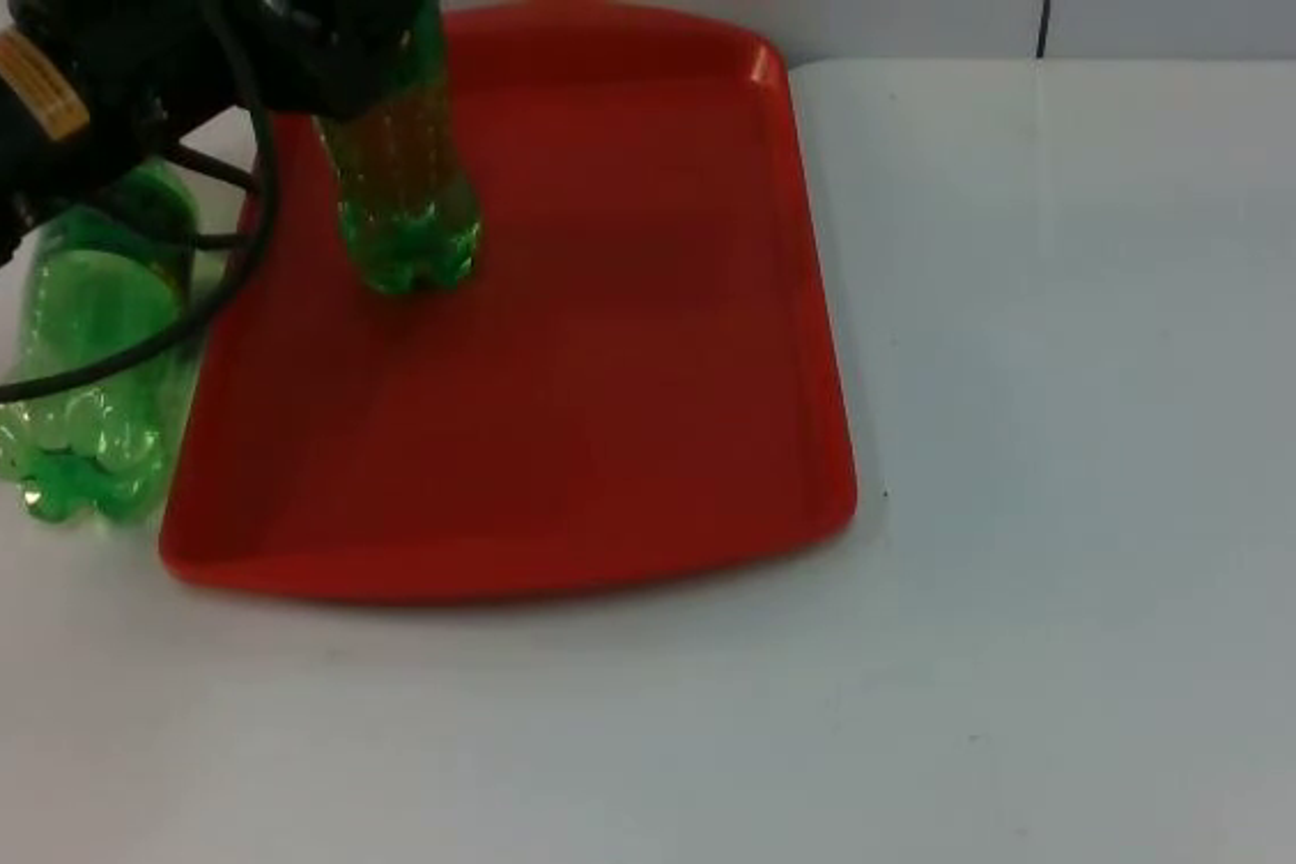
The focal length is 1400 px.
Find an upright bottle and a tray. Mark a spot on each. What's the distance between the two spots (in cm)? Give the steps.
Upright bottle: pixel (398, 173), depth ≈ 56.4 cm
Tray: pixel (598, 345), depth ≈ 58.5 cm
Difference across the image ≈ 10.1 cm
Depth difference = 58.5 - 56.4 = 2.1 cm
Distance = √(difference across the image² + depth difference²) = √(10.1² + 2.1²) = 10.3 cm
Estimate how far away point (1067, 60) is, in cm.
71.8
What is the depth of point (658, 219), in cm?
64.1
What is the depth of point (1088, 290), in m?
0.600
